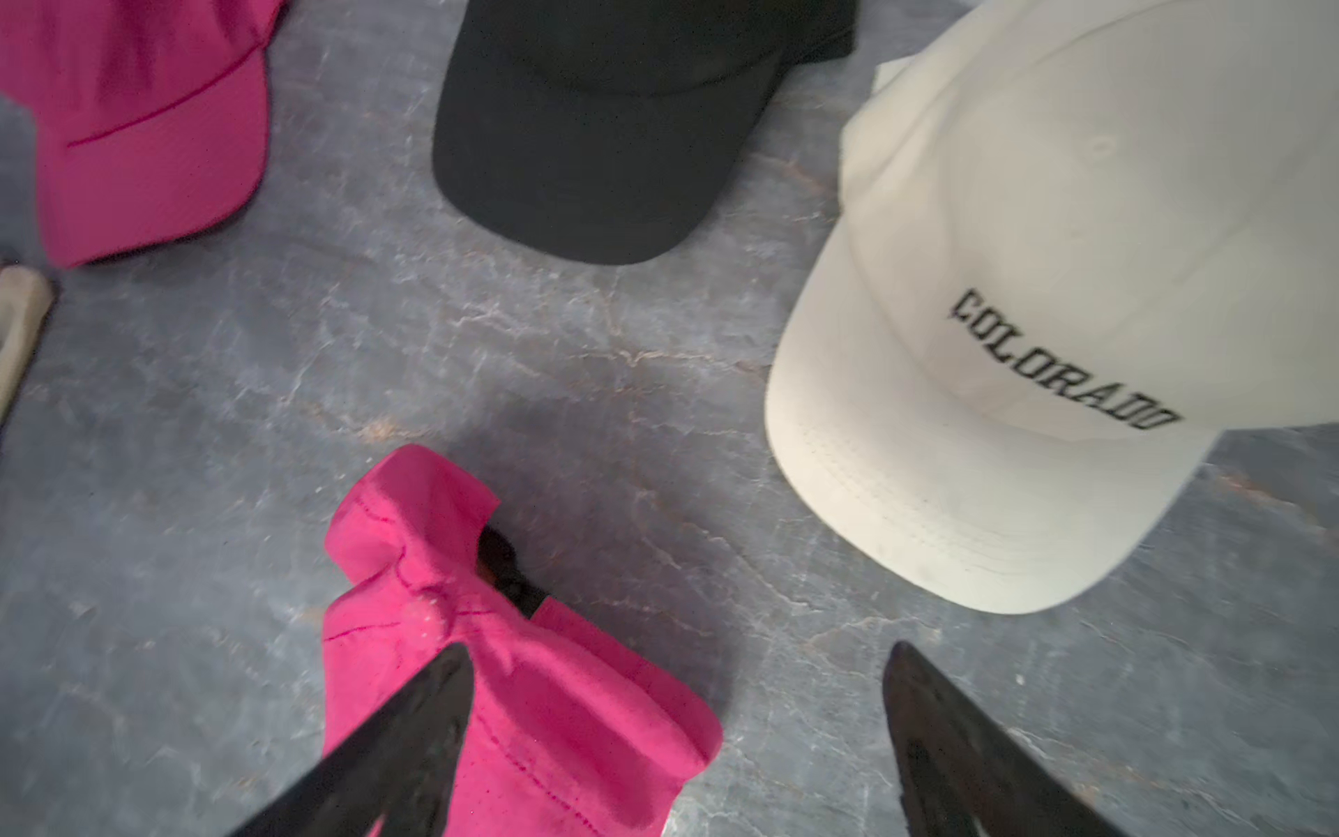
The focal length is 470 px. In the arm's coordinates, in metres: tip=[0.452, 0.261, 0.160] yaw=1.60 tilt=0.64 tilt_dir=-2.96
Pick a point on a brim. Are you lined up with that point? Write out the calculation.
Brim: pixel (1001, 515)
Spot straight below the gripper: (707, 567)
Gap right in the picture ≈ 0.126 m
Gap up in the picture ≈ 0.027 m
Picture right, in the arm's axes = (cos(yaw), sin(yaw)) = (cos(1.60), sin(1.60)) = (-0.029, 1.000)
Picture up, in the arm's axes = (-sin(yaw), cos(yaw)) = (-1.000, -0.029)
Move = gap right × picture right + gap up × picture up = 0.126 × (-0.029, 1.000) + 0.027 × (-1.000, -0.029) = (-0.031, 0.125) m
New position = tip + move = (0.452, 0.261) + (-0.031, 0.125) = (0.421, 0.386) m
Length of the move = √((-0.031)² + 0.125²) = 0.129 m
Lined up (within 0.02 m)? 0.129 ≥ 0.02, so no
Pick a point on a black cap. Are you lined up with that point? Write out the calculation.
Black cap: pixel (602, 106)
Spot straight below the gripper: (707, 567)
Gap right in the picture ≈ -0.050 m
Gap up in the picture ≈ 0.213 m
Picture right, in the arm's axes = (cos(yaw), sin(yaw)) = (cos(1.60), sin(1.60)) = (-0.029, 1.000)
Picture up, in the arm's axes = (-sin(yaw), cos(yaw)) = (-1.000, -0.029)
Move = gap right × picture right + gap up × picture up = -0.050 × (-0.029, 1.000) + 0.213 × (-1.000, -0.029) = (-0.212, -0.056) m
New position = tip + move = (0.452, 0.261) + (-0.212, -0.056) = (0.240, 0.205) m
Length of the move = √((-0.212)² + (-0.056)²) = 0.219 m
Lined up (within 0.02 m)? 0.219 ≥ 0.02, so no
